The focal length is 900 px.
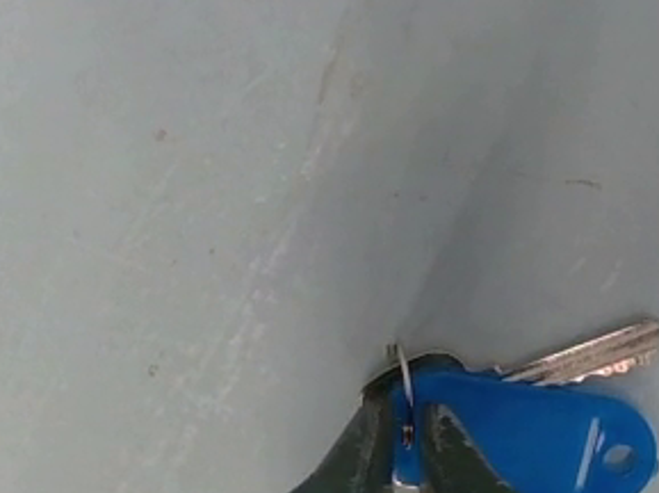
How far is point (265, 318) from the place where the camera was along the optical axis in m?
0.156

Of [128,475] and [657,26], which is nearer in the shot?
[657,26]

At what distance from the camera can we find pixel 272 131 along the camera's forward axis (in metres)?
0.151

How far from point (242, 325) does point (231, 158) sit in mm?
29

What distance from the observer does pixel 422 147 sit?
0.149 metres

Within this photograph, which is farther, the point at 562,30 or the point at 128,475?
the point at 128,475

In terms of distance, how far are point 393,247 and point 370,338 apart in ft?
0.054

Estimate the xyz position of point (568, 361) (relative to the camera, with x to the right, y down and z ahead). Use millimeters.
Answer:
(42, 20, 152)

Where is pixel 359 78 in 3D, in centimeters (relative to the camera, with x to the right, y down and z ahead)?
(0.5, -2.7, 14.8)

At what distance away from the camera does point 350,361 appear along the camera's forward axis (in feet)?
0.512

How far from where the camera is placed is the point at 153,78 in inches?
5.97

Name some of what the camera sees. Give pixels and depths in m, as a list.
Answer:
- blue-tagged key (557, 446): 0.150 m

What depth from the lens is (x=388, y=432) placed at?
0.133 metres

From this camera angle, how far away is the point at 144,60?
5.96 inches

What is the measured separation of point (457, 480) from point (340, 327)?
55 millimetres

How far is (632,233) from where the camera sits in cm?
14.7
